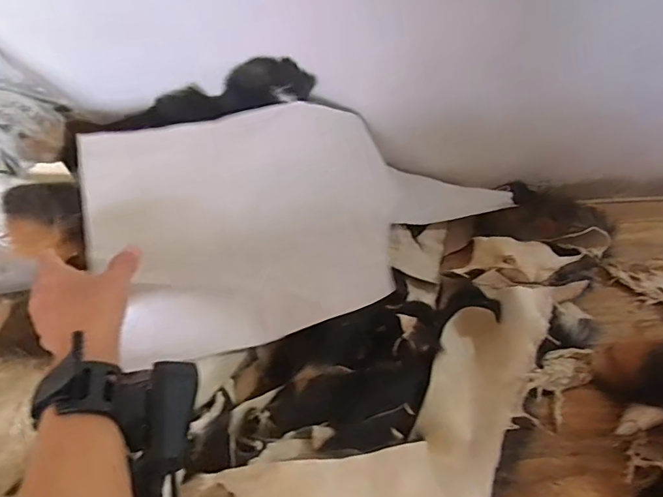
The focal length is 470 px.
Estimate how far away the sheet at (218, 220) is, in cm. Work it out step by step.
Edges: (86, 244), (397, 194)
Physical span: about 33.4 cm
Span in pixels = sqrt((397 - 86)^2 + (244 - 194)^2) = 315 px
Depth = focal length * physical span / span in pixels = 470 * 33.4 / 315 = 49.8 cm
